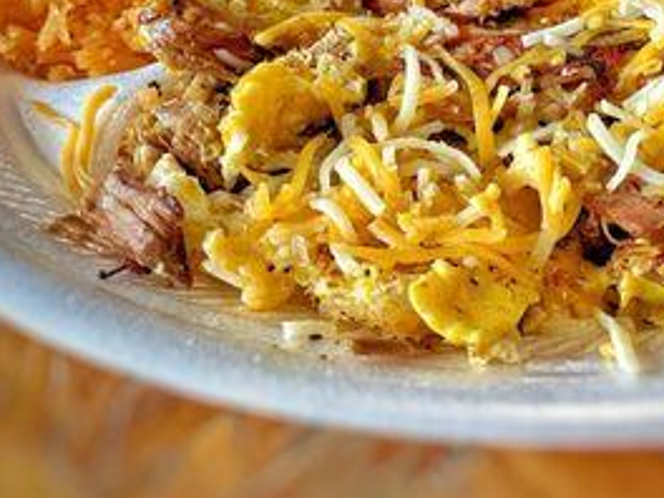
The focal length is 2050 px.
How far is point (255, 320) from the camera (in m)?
0.375
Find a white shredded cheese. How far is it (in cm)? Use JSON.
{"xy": [408, 89], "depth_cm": 38.2}
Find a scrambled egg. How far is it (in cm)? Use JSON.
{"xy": [280, 111], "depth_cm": 38.2}
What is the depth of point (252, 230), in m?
0.380
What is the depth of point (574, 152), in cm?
37.8
